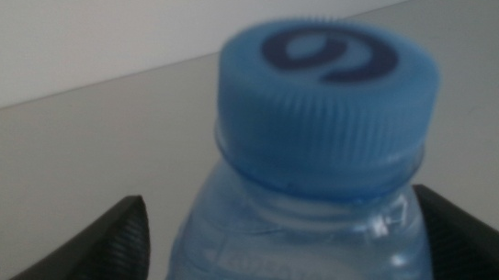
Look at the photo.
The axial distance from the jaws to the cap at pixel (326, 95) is 0.232 m.
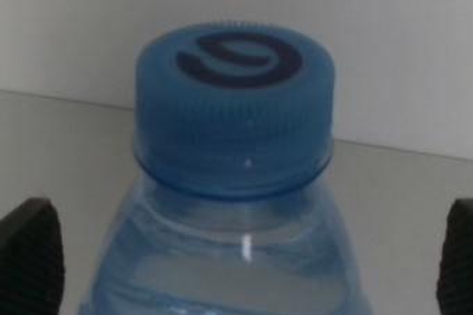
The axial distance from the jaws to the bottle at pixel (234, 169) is 0.199 m.
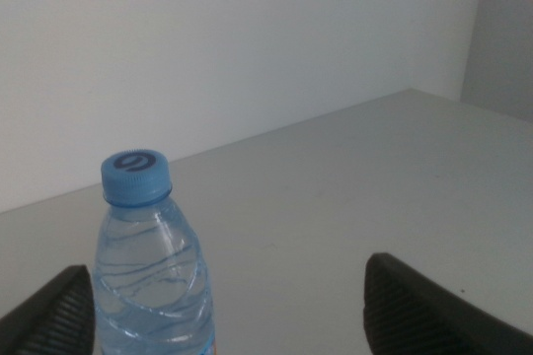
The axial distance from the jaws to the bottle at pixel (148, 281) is 0.085 m.
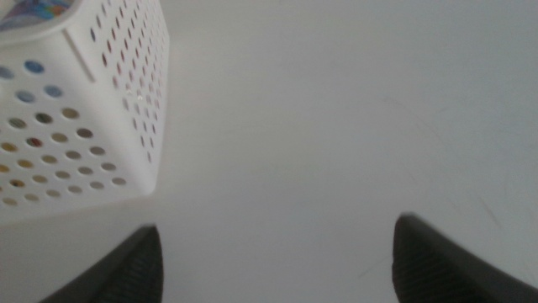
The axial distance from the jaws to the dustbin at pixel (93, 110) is 0.110 m.
